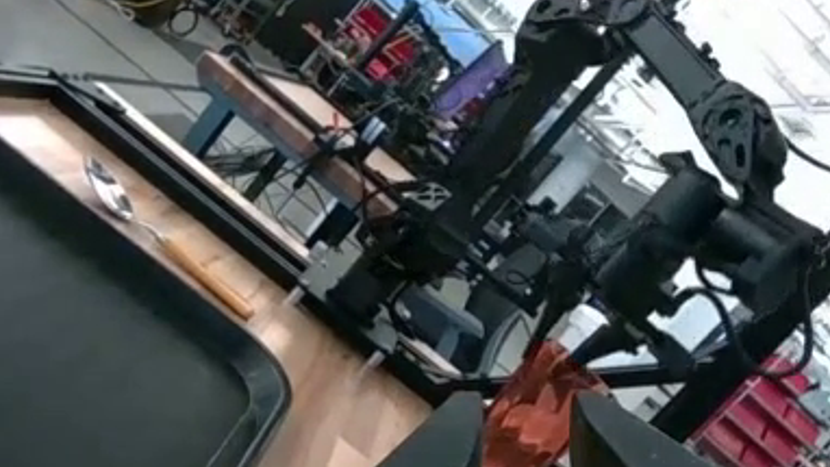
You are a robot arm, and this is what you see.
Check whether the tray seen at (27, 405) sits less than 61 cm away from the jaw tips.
yep
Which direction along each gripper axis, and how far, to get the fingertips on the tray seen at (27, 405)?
left by 23.3 cm, down by 11.2 cm and forward by 21.5 cm
